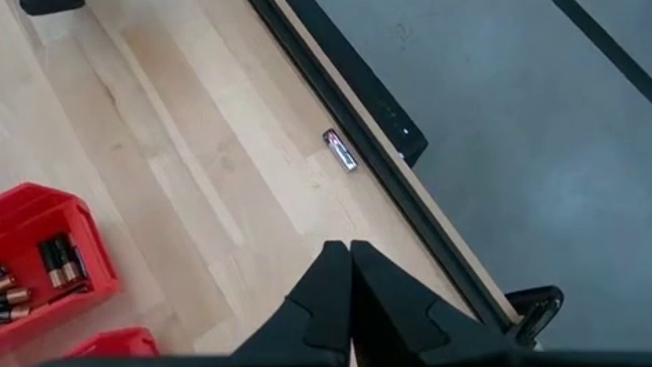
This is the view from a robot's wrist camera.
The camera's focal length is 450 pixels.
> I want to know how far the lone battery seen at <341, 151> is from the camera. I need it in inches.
18.8 inches.
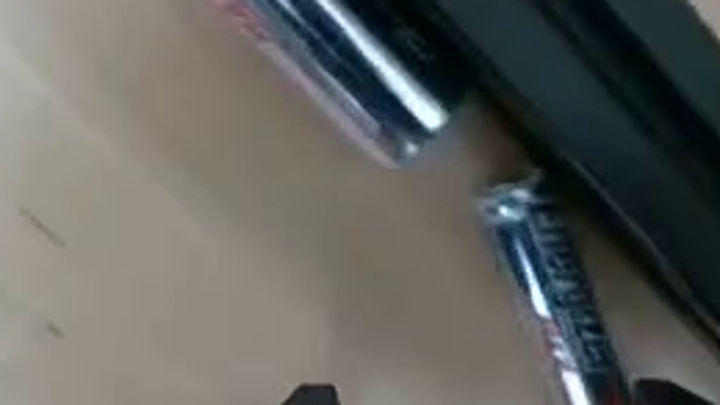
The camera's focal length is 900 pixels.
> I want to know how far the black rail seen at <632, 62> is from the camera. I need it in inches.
3.8 inches.
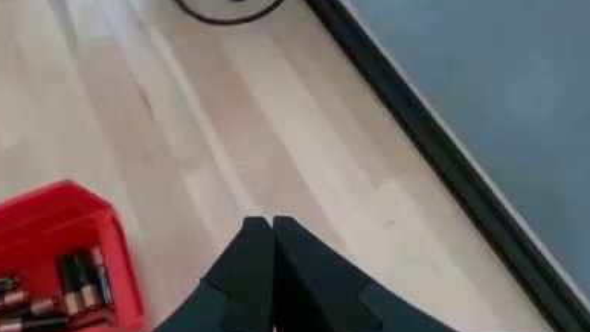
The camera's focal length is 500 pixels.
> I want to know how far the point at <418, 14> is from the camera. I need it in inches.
65.3 inches.
